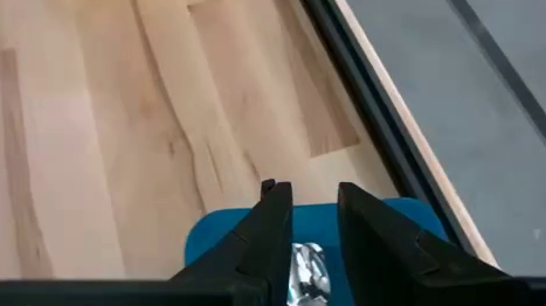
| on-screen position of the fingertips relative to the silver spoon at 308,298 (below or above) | above |
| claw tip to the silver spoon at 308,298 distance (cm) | 12.9 |
